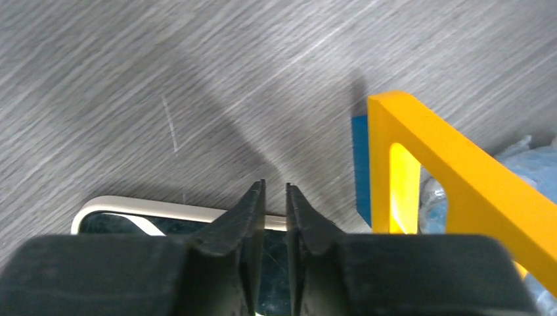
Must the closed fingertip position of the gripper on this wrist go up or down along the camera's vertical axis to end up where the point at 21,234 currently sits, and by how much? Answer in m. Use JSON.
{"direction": "down", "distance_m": 0.022}

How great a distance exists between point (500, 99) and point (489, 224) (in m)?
0.135

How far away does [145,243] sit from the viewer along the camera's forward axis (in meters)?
0.034

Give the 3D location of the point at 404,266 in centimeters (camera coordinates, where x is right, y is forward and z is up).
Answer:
(1.4, 3.2, -1.2)

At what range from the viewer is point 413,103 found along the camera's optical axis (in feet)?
0.397

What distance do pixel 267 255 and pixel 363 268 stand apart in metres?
0.149

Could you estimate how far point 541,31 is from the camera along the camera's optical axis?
0.547 ft

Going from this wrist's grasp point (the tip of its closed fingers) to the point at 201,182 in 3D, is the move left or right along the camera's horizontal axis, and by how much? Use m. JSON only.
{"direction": "left", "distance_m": 0.040}

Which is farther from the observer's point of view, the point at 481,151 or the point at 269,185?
the point at 269,185

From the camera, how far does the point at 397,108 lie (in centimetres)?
12.1

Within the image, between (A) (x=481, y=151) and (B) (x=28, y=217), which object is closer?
(A) (x=481, y=151)

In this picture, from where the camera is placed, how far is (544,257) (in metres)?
0.072

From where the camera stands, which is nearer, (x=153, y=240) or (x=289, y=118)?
(x=153, y=240)

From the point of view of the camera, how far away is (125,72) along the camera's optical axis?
0.127m

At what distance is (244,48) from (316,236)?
9.5cm

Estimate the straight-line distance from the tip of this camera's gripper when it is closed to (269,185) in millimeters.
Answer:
16

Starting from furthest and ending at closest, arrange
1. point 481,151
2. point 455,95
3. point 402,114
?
point 455,95, point 402,114, point 481,151

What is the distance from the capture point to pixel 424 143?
10.4 cm

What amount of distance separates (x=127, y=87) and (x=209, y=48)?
0.136 ft

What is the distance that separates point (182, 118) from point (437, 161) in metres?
0.113

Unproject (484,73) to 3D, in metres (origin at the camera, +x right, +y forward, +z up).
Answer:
(0.123, 0.169, 0.051)

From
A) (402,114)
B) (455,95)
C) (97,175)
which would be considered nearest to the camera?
(402,114)

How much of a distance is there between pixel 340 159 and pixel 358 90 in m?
0.041

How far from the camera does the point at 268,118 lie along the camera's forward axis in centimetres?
15.0

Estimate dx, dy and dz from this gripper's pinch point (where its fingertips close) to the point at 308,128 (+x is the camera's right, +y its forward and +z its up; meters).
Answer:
(0.019, 0.007, 0.034)

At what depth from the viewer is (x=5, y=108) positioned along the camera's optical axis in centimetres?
12.2

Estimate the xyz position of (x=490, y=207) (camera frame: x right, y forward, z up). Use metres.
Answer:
(0.062, 0.083, -0.014)
